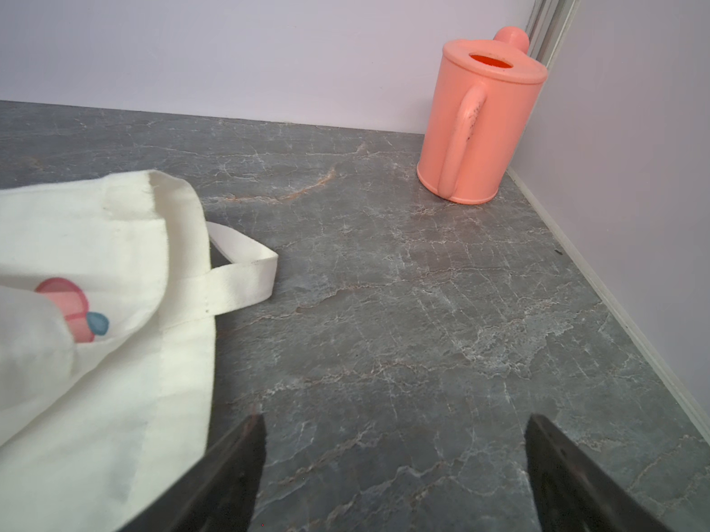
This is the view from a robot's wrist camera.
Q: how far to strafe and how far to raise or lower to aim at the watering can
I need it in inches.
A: That's 2.9 inches right and 2.7 inches up.
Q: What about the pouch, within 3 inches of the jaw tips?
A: no
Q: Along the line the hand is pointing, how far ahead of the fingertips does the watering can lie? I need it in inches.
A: About 9.1 inches, forward only.
